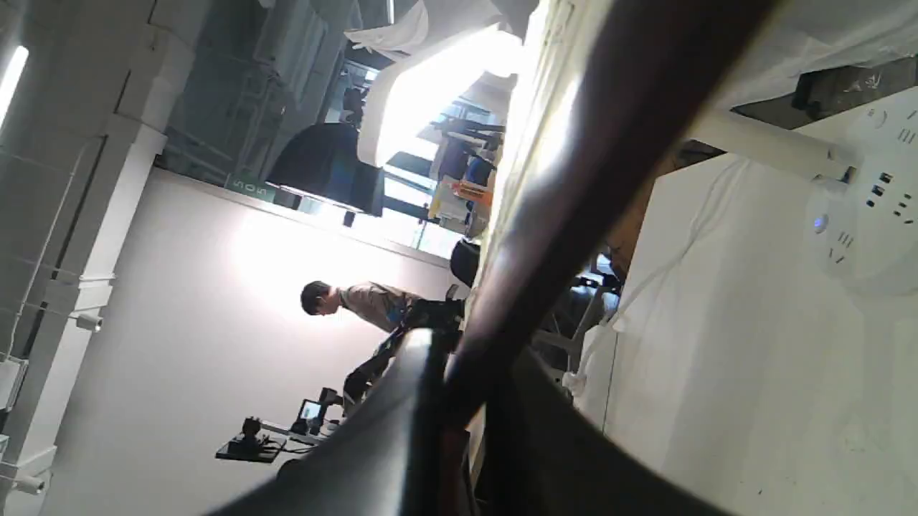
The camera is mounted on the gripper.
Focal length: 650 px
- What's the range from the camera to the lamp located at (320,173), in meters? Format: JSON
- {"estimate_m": 3.75}
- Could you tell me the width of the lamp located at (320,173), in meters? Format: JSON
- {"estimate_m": 0.63}
